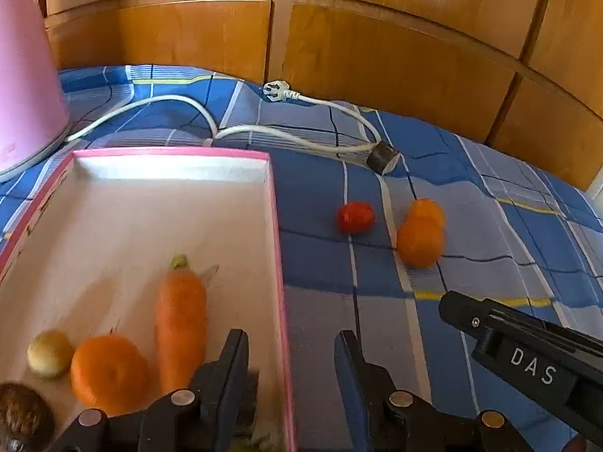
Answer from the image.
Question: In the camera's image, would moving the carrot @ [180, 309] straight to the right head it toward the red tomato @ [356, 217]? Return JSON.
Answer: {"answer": "yes"}

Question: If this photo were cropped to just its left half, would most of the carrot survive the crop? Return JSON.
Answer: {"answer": "yes"}

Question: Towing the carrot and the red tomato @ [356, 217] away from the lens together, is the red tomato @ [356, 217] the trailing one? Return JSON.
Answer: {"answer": "no"}

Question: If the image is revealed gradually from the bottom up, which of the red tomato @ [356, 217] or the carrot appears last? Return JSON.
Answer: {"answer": "the red tomato"}

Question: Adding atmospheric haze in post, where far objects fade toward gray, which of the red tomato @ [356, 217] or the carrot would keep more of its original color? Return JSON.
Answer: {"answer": "the carrot"}

